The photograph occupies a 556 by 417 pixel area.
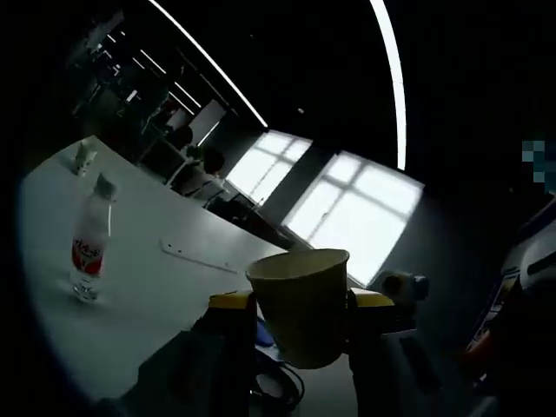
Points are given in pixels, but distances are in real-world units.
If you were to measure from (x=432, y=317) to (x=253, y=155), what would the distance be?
4762mm

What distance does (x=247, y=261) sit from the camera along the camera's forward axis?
77.1cm

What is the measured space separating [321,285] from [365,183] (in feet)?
9.811

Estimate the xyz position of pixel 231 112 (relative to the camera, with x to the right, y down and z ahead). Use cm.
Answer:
(-216.9, -342.0, 523.6)

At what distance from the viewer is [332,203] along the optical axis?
9.606 feet

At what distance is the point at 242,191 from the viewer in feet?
12.861

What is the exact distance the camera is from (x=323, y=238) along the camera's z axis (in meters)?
2.751

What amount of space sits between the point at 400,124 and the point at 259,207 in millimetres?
2794

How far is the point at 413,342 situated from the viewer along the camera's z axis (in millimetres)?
44

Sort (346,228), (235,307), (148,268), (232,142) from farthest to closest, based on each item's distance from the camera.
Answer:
(232,142) → (346,228) → (148,268) → (235,307)

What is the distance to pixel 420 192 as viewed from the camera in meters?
2.312

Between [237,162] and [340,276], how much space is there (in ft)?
15.711

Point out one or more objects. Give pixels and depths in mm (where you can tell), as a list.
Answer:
- paper cup (302, 304): 87 mm
- white table (148, 261): 289 mm
- small bottle (89, 248)

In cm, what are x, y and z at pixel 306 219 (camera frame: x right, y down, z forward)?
(16.7, 8.2, 301.4)

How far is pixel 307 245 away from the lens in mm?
2757

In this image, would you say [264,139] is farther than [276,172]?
Yes

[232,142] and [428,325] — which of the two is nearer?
[428,325]

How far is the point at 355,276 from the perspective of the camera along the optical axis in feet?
7.605
